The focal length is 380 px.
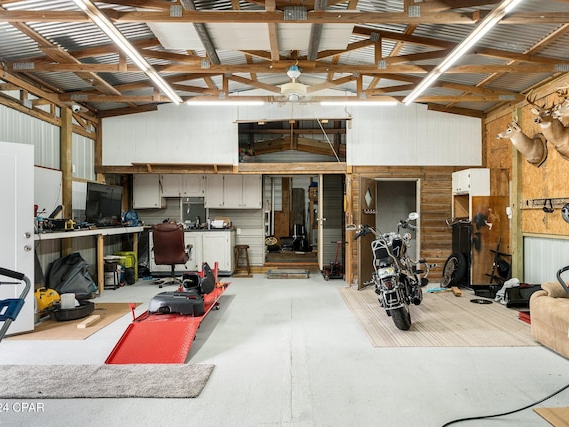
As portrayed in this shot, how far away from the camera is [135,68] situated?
5057 mm

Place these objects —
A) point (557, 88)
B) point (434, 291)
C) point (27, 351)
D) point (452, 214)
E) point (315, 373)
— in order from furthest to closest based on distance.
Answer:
point (452, 214) > point (434, 291) > point (557, 88) > point (27, 351) > point (315, 373)

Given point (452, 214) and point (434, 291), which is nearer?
point (434, 291)

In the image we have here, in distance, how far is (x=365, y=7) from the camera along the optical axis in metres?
4.73

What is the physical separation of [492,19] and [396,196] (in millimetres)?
5938

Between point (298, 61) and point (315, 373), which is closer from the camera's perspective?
point (315, 373)

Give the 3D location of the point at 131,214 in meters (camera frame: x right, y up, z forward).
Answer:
(-3.16, -0.02, 7.82)

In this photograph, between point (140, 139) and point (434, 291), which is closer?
point (434, 291)

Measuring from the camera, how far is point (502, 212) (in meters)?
6.51

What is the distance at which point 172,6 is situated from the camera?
139 inches

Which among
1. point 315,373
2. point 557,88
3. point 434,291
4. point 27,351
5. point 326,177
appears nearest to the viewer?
point 315,373

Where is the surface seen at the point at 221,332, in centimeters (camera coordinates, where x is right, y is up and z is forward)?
(-70, -132, 418)

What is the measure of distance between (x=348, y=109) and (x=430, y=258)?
346 centimetres

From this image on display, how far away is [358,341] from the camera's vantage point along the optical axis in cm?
382

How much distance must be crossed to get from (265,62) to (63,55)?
8.98 ft

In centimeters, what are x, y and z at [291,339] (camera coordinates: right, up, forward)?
(7, -131, 391)

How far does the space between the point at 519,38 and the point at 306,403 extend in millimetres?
4815

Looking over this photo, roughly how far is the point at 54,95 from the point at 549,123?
7.48 meters

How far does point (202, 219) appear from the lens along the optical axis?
29.0ft

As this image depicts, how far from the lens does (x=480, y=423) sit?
2.30 m

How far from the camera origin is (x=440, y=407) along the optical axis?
2.49 m

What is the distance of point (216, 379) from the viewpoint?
2961 mm

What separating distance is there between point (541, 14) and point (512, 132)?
103 inches
